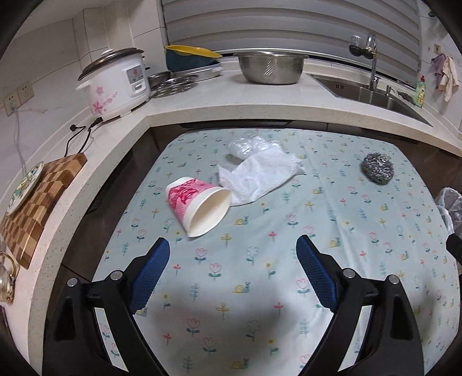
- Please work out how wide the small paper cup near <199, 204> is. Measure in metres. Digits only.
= 0.077
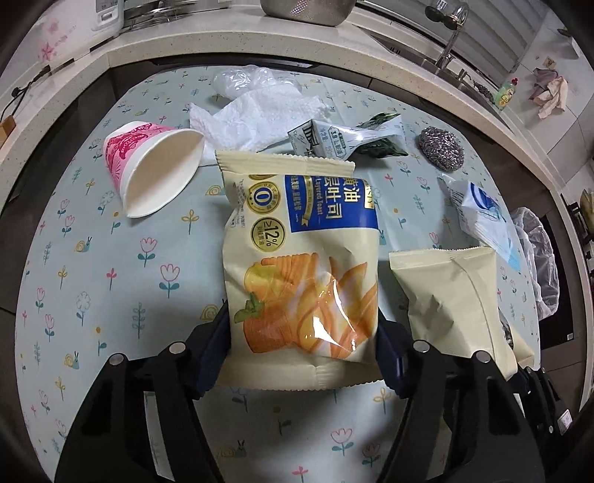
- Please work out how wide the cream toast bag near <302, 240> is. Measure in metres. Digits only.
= 0.067
